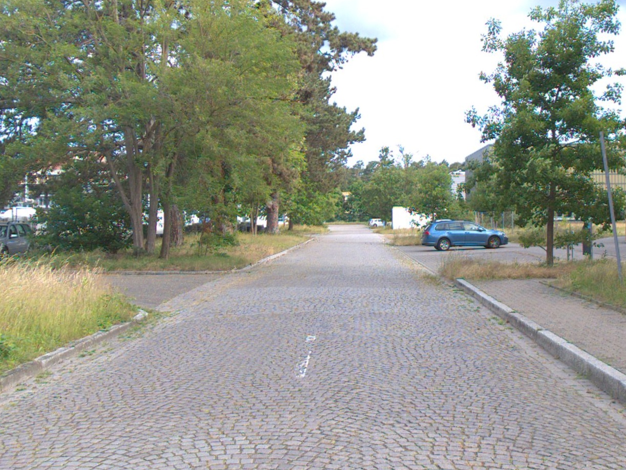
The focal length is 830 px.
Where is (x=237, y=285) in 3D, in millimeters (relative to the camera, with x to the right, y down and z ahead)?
(-1887, 1205, 20772)

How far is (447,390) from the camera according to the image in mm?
7437

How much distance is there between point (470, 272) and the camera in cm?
2054

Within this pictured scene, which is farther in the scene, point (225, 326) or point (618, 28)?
point (618, 28)

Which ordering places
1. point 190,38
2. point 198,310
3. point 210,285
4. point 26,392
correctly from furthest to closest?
point 190,38 > point 210,285 > point 198,310 > point 26,392

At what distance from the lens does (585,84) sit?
21.1 metres

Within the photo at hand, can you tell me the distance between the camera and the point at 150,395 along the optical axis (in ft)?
24.7

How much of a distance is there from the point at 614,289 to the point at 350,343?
6.09 metres

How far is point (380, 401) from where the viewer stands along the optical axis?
697cm

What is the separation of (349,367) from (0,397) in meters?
3.48

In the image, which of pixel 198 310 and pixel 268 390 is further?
pixel 198 310

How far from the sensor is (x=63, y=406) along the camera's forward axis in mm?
7276

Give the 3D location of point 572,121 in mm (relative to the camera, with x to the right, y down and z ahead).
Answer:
(6657, -2774, 20869)

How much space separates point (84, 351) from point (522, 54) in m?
15.2

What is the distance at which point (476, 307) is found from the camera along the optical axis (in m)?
15.3

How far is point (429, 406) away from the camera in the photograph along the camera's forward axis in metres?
6.84

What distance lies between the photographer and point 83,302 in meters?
11.8

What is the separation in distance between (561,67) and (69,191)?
16880mm

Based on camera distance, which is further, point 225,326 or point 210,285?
point 210,285

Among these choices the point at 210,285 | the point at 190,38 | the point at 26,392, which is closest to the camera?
the point at 26,392

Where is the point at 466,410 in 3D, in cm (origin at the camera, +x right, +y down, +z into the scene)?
(126, 138, 676)

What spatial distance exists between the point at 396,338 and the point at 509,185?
43.8ft

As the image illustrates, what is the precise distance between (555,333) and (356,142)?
55.8 metres
